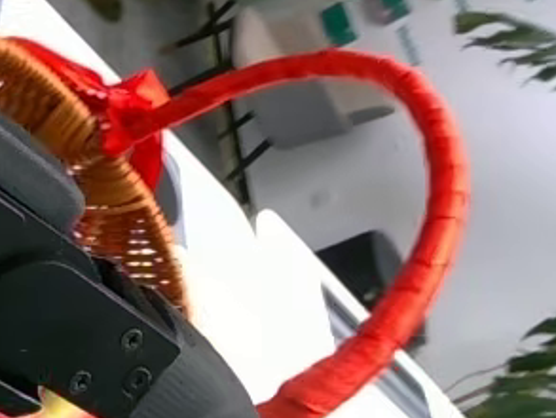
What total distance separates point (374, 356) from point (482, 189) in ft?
9.211

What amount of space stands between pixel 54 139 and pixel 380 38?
3.224 metres

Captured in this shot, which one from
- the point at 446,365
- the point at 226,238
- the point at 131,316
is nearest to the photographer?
the point at 131,316

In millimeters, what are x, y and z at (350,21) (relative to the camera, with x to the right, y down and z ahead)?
(338, -880, 3494)

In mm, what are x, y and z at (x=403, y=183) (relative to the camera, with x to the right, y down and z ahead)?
(492, -107, 3030)

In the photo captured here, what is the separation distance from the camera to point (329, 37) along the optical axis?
11.547 ft

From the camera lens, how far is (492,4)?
10.428 feet

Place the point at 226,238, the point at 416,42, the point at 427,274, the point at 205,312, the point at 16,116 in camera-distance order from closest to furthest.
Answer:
1. the point at 427,274
2. the point at 16,116
3. the point at 205,312
4. the point at 226,238
5. the point at 416,42

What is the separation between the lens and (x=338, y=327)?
0.845 metres

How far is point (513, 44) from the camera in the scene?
197.3 cm

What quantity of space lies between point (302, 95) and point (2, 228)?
273.4 cm

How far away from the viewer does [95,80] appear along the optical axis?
11.86 inches

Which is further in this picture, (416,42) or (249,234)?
(416,42)

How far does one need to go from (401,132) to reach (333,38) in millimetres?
655

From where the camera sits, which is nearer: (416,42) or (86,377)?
(86,377)

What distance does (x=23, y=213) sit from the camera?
0.094 m

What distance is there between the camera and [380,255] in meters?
2.508

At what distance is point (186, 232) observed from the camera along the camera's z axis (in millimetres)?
576

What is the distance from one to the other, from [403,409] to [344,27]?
277.8cm

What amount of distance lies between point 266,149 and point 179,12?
0.769 m

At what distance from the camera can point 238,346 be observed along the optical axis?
57.4 centimetres

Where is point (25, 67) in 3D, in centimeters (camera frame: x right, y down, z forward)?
(-9.4, -5.2, 26.9)
